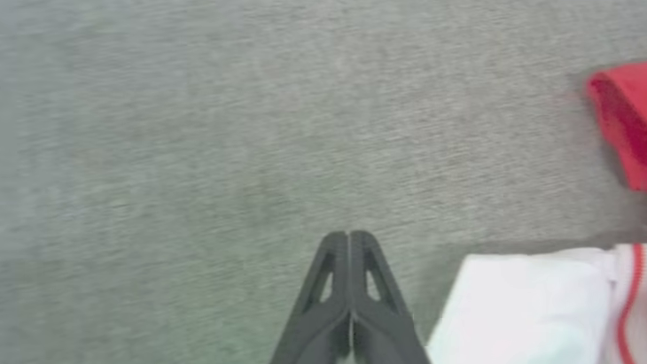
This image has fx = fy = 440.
does the camera sit more than 70 millimetres from the spot at pixel x=316, y=177
Return JSON.

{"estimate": true}

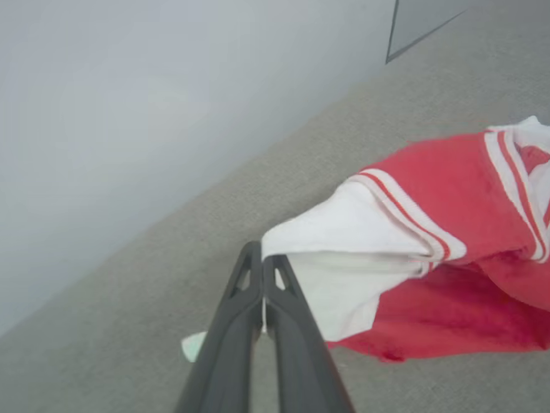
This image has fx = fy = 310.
does the camera sit more than 100 millimetres from the spot at pixel x=70, y=360
Return JSON.

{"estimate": true}

